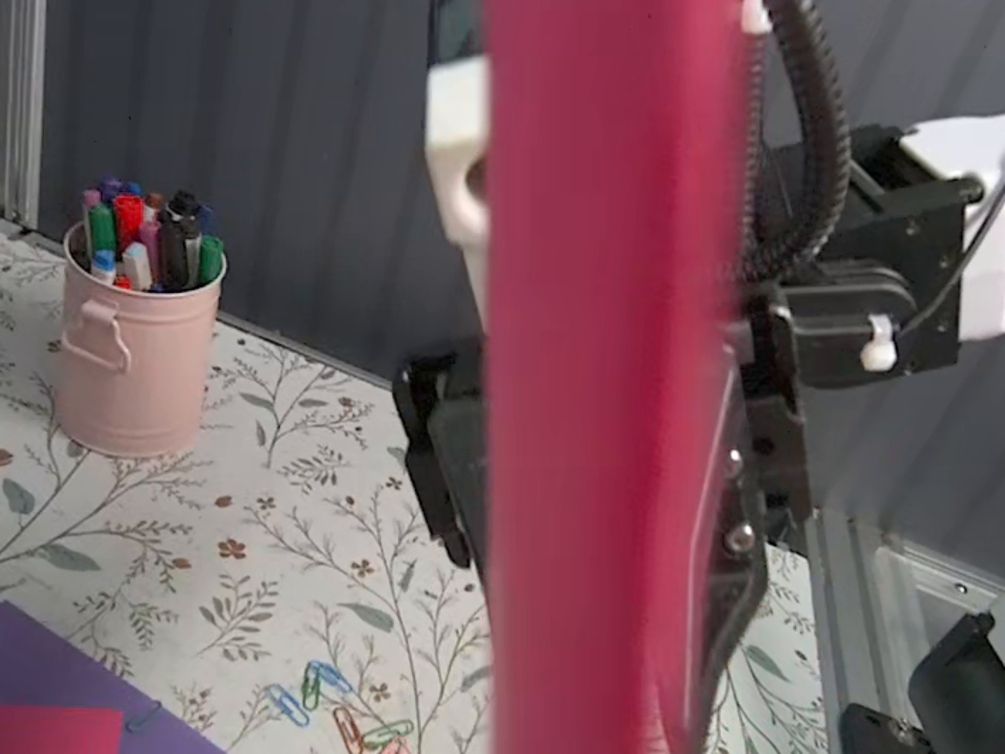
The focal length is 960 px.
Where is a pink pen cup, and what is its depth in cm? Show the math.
Position in the image: (130, 337)
Opposite edges: (61, 333), (208, 357)
Size in the image = √((208 − 61)² + (357 − 333)²) = 149 px
Real size ≈ 8.5 cm
Distance = focal length × real size / size in the image = 960 × 8.5 / 149 = 54.8 cm
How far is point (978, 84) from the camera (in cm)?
63.6
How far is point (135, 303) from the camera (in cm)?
54.8
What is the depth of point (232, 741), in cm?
47.3
